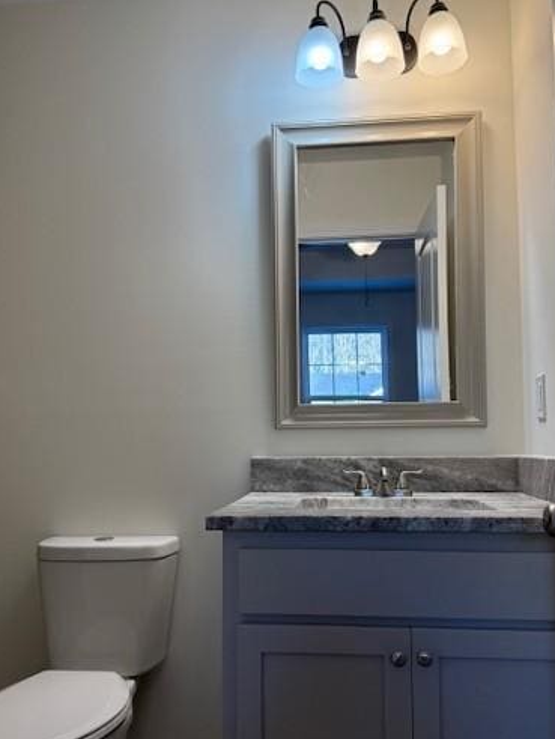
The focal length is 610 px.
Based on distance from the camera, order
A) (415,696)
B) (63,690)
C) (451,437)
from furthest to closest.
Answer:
(451,437), (63,690), (415,696)

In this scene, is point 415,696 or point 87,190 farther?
point 87,190

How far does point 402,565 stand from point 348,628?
0.54 feet

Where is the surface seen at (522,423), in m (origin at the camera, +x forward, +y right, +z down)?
(1.74, 0.70, 0.16)

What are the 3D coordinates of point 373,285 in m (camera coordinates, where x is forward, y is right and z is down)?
(1.80, 0.28, -0.24)

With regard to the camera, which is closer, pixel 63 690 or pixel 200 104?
pixel 63 690

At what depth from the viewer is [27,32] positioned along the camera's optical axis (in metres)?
2.03

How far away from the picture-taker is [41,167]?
6.50 feet

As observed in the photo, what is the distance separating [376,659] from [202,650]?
2.58 ft

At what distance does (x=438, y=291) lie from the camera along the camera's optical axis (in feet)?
5.87

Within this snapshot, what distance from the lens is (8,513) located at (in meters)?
1.88

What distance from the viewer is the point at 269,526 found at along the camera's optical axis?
1.20 m

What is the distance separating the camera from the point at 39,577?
1709mm

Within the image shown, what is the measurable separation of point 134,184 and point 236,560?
126 cm

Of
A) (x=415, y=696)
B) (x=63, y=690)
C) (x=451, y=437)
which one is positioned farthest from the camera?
(x=451, y=437)

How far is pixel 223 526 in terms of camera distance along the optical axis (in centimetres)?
122

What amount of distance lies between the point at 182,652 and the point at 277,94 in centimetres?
171

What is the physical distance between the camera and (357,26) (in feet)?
6.24

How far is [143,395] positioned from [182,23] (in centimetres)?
117

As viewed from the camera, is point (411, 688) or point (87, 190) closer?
point (411, 688)

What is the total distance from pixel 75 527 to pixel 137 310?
0.69 metres

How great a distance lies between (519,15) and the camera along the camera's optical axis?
5.76ft

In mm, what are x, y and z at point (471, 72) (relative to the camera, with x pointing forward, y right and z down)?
(1842, 571, -868)
